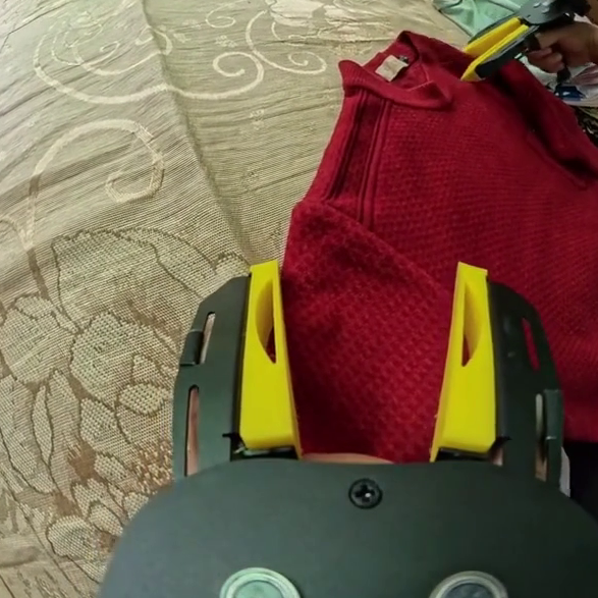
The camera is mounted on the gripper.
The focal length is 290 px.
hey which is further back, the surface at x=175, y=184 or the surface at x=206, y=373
surface at x=175, y=184
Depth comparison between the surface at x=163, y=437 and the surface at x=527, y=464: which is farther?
surface at x=163, y=437
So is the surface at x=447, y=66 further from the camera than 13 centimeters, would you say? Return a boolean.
true
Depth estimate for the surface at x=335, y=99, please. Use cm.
23.0
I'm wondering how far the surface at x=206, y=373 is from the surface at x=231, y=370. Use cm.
0.8
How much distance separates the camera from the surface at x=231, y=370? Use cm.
8.4
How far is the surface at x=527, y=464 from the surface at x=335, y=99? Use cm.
29.4
